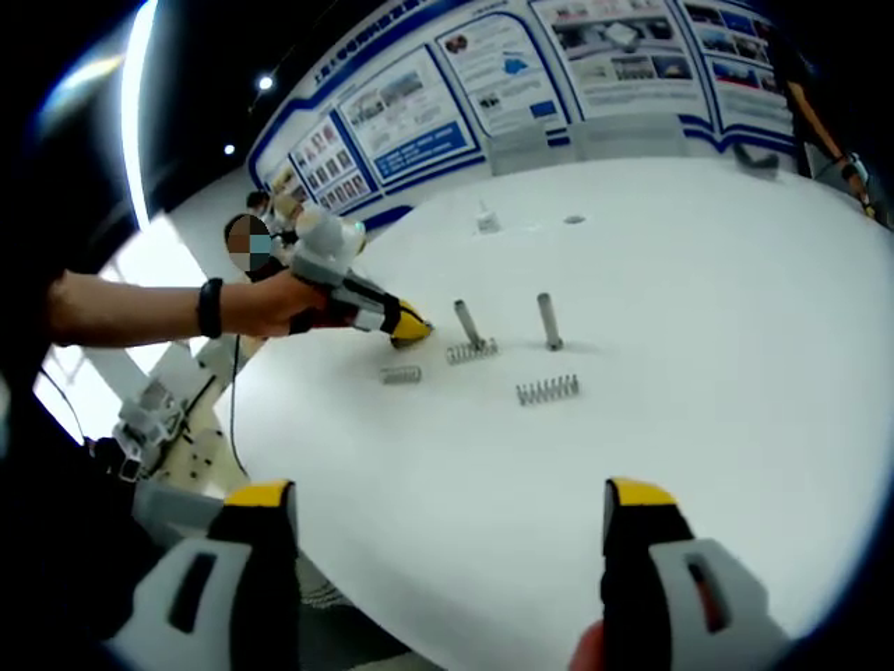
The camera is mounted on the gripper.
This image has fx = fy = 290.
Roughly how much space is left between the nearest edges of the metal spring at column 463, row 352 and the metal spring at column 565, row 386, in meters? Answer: 0.061
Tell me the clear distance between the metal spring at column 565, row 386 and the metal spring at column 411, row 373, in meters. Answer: 0.115
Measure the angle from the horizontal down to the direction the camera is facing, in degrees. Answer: 34
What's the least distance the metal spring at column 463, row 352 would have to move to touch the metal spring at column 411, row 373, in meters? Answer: 0.031
